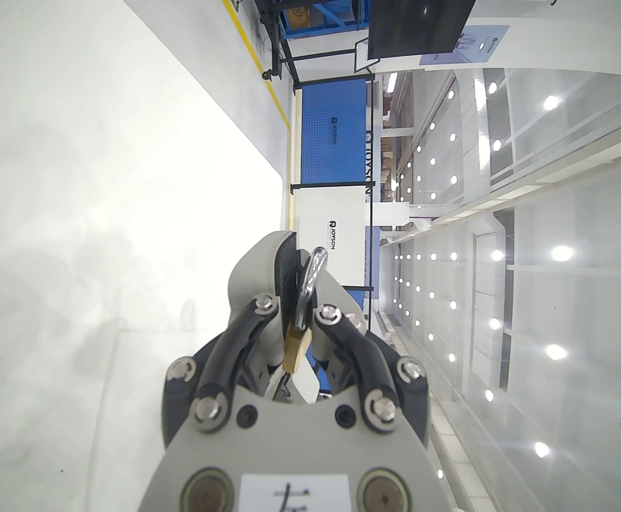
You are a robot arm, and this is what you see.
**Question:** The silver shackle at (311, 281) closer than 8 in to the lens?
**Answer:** Yes

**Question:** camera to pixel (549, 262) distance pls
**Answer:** 115.5 in

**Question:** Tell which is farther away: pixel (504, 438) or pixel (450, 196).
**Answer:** Pixel (450, 196)

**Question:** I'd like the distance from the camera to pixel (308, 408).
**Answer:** 2.4 in

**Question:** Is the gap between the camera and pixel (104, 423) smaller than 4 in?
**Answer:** No

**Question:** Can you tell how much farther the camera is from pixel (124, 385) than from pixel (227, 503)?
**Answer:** 7.7 in

